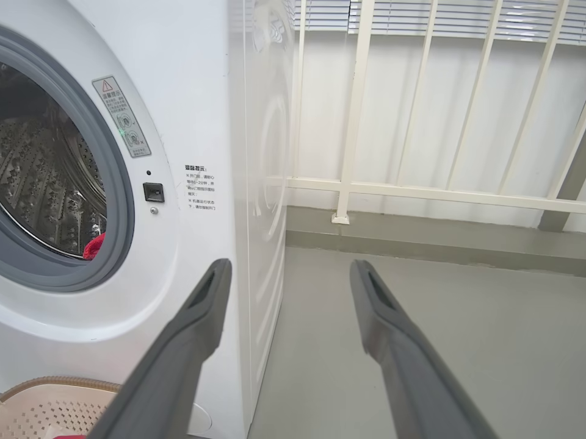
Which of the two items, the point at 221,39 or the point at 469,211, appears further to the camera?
the point at 469,211

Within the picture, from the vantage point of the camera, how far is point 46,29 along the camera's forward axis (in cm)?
29.2

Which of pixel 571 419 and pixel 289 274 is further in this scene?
pixel 289 274

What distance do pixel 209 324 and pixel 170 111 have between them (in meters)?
0.269

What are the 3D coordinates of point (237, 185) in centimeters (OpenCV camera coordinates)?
(-6.2, -3.7, 32.7)

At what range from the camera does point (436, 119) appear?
1.218 meters

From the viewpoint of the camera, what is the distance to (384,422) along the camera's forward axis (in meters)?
0.576

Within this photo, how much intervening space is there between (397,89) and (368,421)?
114.9 centimetres

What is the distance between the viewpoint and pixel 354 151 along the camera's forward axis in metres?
1.217

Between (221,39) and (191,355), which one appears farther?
(221,39)

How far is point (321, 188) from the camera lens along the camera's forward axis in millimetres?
1317

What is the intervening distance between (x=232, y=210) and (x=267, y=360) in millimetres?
507

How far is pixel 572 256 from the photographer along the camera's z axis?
3.761ft

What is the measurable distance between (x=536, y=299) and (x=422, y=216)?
0.558 meters

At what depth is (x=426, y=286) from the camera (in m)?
1.059

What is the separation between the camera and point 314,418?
0.580 metres

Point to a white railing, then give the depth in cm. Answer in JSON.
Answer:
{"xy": [470, 195], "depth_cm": 124.6}

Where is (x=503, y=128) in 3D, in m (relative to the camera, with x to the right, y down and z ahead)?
(0.801, -0.347, 1.177)
